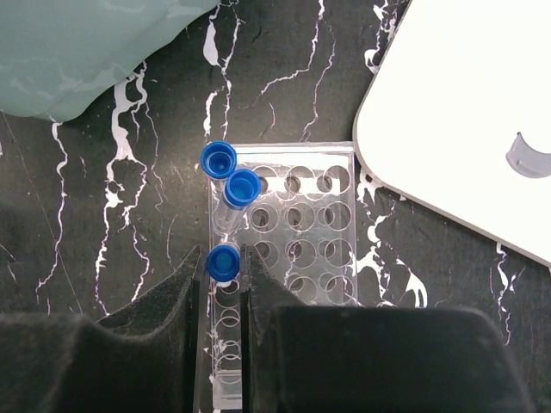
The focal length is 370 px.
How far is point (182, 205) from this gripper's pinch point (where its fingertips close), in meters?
0.08

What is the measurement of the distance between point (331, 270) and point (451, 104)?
0.407 ft

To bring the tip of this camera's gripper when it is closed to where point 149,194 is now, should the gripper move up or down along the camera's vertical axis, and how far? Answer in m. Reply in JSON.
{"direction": "up", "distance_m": 0.026}

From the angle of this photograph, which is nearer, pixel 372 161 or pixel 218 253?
pixel 218 253

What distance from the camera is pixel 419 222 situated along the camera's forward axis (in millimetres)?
234

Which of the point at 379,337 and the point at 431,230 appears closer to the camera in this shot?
the point at 379,337

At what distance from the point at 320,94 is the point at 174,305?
0.592ft

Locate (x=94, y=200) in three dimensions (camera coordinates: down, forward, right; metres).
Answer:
(-0.004, 0.212, -0.107)

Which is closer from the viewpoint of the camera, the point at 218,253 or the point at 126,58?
the point at 218,253

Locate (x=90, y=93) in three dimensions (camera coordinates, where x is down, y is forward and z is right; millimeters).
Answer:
(-61, 192, -99)

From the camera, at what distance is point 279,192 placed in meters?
0.22

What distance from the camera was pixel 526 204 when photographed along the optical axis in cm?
23.5

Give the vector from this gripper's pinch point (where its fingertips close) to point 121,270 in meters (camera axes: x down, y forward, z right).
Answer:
(0.019, 0.064, -0.070)

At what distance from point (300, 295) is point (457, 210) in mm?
104

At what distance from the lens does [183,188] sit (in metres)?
0.22

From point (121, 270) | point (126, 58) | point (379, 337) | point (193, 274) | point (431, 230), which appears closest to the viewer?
point (379, 337)

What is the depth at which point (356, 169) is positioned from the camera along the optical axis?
0.758ft

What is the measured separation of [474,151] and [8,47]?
0.788 feet

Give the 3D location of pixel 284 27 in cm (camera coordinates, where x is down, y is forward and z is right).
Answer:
(-10.9, 22.9, 0.5)

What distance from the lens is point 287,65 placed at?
0.750 ft

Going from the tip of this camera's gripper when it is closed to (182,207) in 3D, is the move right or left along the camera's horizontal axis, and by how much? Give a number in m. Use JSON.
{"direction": "left", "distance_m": 0.034}

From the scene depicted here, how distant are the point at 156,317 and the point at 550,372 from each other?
0.27m

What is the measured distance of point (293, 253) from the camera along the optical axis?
0.22 meters

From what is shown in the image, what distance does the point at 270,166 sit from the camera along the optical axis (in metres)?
0.22

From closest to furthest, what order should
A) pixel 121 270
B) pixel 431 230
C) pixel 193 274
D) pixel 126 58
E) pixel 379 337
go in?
pixel 379 337
pixel 193 274
pixel 126 58
pixel 121 270
pixel 431 230

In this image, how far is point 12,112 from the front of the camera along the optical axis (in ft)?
0.52
